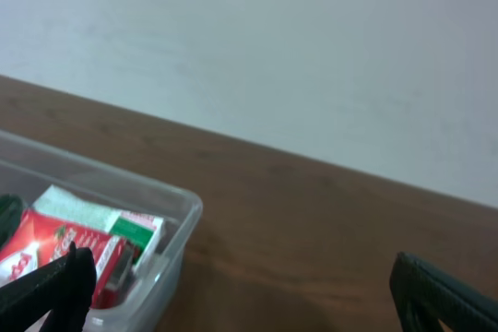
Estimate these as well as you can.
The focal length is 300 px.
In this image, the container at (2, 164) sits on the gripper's left.
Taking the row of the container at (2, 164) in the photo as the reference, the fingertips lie below it.
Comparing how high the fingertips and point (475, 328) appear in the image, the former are higher.
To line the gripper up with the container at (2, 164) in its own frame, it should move 9.5 in to the left and 2.0 in down.
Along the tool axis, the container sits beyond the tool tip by 7.7 in.
